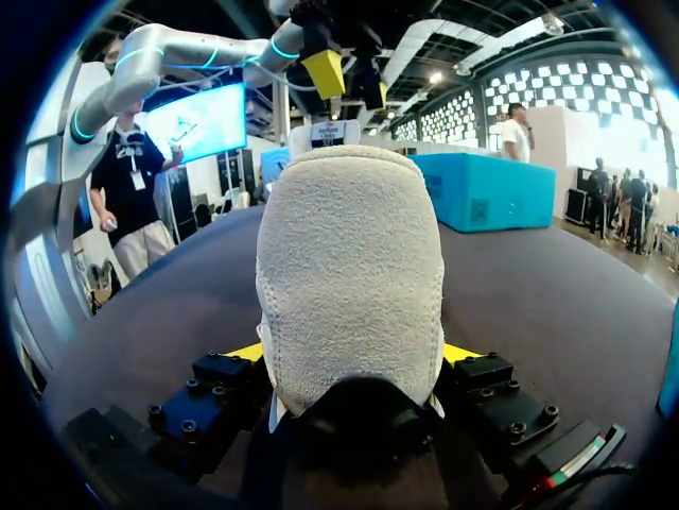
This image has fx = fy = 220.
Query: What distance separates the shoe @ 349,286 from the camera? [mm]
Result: Roughly 64 mm.
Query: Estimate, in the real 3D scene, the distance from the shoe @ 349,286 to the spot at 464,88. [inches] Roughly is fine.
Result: Roughly 291 in.
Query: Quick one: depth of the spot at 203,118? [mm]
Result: Roughly 1282 mm.
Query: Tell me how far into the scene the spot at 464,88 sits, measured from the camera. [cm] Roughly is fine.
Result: Roughly 446 cm.
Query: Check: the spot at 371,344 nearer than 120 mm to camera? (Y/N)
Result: Y.
